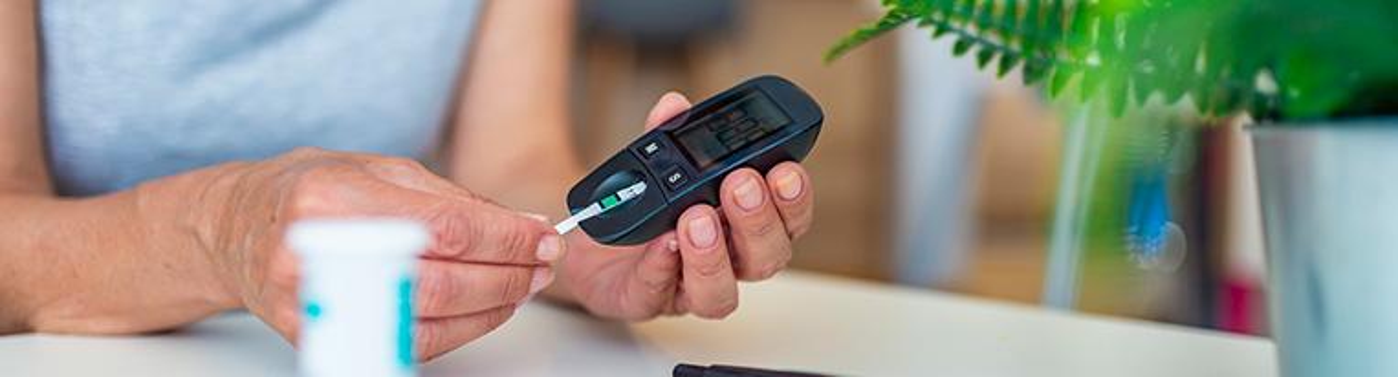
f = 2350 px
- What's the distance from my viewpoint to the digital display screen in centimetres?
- 90.7 centimeters
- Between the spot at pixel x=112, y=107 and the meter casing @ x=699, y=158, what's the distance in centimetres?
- 40.2 centimeters
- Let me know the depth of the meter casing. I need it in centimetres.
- 89.5 centimeters
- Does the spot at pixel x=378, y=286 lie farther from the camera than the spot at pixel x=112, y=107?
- nope
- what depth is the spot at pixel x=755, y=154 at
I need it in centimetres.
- 89.0 centimeters
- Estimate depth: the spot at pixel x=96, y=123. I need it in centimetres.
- 117.1 centimeters
